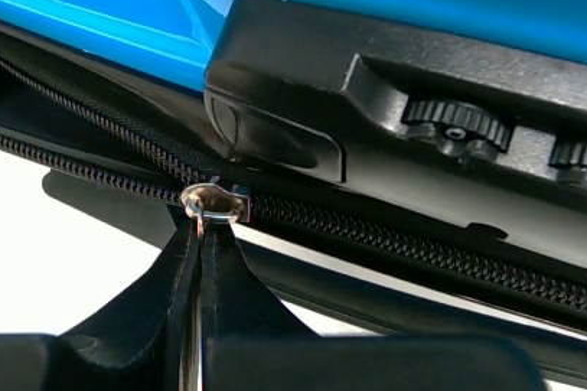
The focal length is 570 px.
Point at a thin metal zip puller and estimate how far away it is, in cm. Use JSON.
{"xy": [209, 202], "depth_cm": 13.2}
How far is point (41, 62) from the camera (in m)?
0.151
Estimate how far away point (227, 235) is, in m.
0.127
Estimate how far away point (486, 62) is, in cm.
8.3
